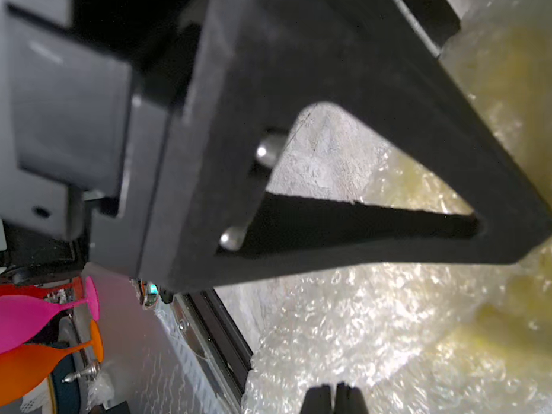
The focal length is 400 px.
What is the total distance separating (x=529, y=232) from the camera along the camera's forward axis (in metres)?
0.079

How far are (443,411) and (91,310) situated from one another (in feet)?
2.497

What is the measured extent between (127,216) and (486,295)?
0.085 m

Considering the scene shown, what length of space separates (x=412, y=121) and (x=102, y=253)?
6.1 centimetres

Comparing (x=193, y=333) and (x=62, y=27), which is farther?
(x=193, y=333)

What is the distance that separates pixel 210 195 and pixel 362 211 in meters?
0.035

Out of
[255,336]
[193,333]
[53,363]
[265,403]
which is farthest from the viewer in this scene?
[53,363]

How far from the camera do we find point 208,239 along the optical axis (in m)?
0.075

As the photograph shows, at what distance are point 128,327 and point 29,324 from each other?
23.4cm

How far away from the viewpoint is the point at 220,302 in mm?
378

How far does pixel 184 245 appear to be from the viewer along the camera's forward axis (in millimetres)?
75

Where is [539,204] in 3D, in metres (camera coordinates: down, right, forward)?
(0.000, 0.054, 0.075)

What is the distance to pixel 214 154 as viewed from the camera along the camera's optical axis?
0.062 meters

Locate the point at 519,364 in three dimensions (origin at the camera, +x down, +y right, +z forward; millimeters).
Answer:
(39, 64, 100)

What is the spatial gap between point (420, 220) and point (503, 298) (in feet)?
0.113

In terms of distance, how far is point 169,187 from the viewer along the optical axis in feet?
0.223

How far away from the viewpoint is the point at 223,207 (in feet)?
0.231

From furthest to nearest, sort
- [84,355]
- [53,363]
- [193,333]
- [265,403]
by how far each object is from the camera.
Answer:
[84,355] > [53,363] > [193,333] > [265,403]

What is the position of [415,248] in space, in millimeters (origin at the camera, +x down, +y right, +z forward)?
(8, 31, 84)

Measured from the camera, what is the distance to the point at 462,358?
0.109 m

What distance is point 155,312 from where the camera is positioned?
0.505 meters

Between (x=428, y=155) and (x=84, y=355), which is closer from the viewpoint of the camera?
(x=428, y=155)

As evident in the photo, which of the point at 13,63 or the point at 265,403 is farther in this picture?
the point at 265,403
